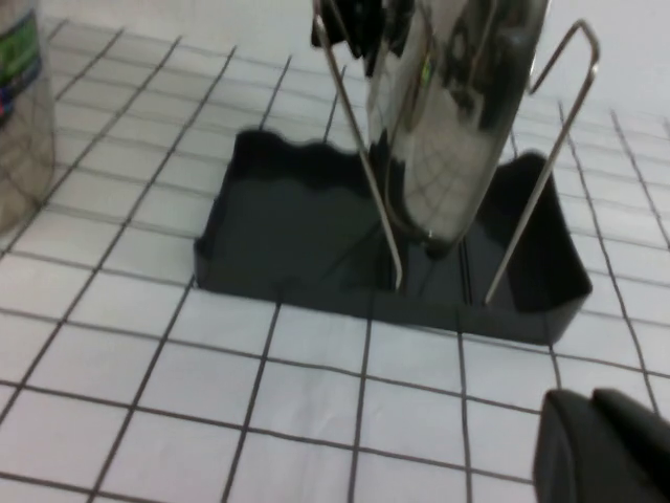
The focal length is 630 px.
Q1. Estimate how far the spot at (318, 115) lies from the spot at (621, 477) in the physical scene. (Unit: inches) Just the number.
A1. 18

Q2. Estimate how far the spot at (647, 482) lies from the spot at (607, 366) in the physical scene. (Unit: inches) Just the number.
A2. 11

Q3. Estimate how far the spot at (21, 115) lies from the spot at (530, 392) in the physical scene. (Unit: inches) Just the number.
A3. 11

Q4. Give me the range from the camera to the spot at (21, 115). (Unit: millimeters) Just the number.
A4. 318

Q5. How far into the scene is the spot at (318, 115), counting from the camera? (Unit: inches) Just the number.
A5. 20

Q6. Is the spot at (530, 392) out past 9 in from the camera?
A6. Yes

